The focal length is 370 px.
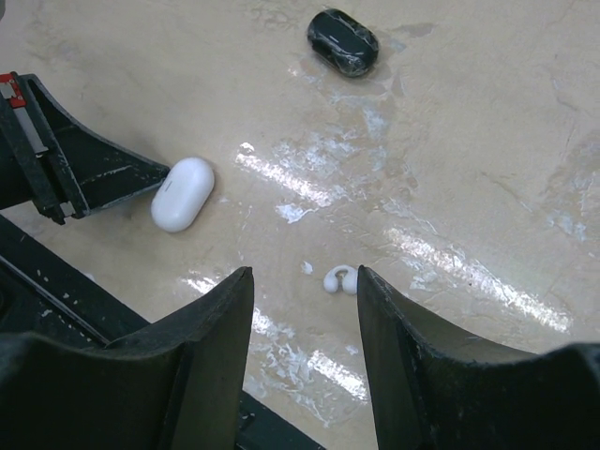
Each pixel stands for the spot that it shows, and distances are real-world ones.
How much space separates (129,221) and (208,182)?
0.295 feet

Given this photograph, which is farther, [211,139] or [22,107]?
[211,139]

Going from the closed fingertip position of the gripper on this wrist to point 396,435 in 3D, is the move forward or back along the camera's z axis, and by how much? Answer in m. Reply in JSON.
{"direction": "back", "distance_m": 0.066}

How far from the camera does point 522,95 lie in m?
0.282

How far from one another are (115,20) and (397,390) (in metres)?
0.454

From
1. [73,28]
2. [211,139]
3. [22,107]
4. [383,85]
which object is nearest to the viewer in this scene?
[22,107]

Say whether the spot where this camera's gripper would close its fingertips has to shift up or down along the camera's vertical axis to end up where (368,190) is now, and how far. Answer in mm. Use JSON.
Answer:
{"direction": "up", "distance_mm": 50}

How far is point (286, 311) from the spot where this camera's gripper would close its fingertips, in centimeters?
14.9

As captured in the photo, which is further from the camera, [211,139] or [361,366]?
[211,139]

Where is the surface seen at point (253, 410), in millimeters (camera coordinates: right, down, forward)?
(-42, 139, 283)

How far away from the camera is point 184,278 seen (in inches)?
12.34

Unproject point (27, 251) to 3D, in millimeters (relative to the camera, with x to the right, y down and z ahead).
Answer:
(-272, 20, 355)

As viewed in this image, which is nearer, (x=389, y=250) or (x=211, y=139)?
(x=389, y=250)

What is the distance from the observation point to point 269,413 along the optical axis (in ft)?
0.920

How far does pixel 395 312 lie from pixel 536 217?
22.4 centimetres

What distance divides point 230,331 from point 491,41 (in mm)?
314

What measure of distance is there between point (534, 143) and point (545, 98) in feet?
0.122

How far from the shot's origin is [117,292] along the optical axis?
325 millimetres

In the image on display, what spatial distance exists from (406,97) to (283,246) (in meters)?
0.158

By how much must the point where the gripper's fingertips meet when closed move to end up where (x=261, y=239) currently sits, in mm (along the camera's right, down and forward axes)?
(-37, -11, 156)

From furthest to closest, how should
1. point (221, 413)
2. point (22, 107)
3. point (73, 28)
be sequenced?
point (73, 28), point (22, 107), point (221, 413)

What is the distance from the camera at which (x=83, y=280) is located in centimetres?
33.5

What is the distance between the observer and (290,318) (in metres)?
0.289

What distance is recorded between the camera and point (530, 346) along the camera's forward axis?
251mm

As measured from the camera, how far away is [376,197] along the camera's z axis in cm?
29.2

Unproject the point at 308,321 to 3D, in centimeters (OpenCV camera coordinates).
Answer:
(0.1, 7.0, 28.5)

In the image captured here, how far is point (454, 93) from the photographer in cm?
29.3
